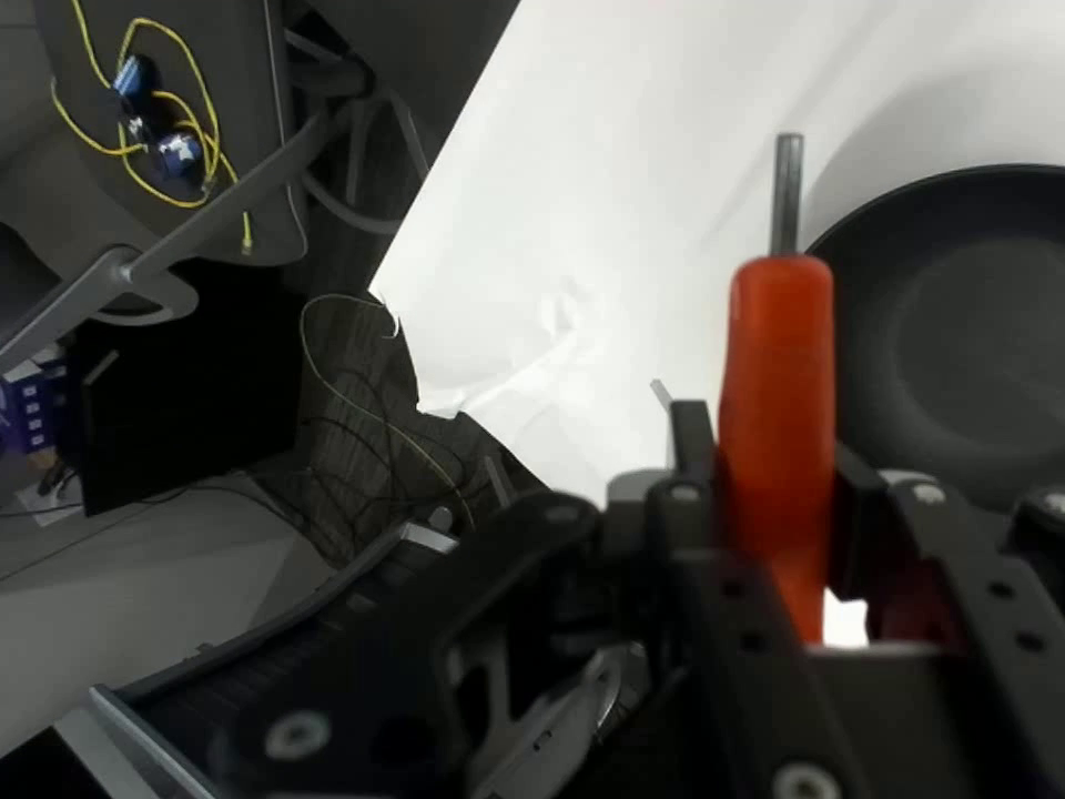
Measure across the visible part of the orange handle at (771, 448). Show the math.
Actual span: about 2.0 cm
Opposite edges: (719, 448), (832, 448)
Apparent span = 832 - 719 = 113 px
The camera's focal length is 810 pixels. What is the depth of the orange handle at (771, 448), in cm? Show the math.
Distance from the camera = focal length * actual span / apparent span = 810 * 2.0 / 113 = 14.3 cm
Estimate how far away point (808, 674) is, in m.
0.080
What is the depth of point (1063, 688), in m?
0.078
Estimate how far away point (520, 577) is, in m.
0.106
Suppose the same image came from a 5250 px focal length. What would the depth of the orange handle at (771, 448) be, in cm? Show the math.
Distance from the camera = focal length * actual span / apparent span = 5250 * 2.0 / 113 = 92.9 cm
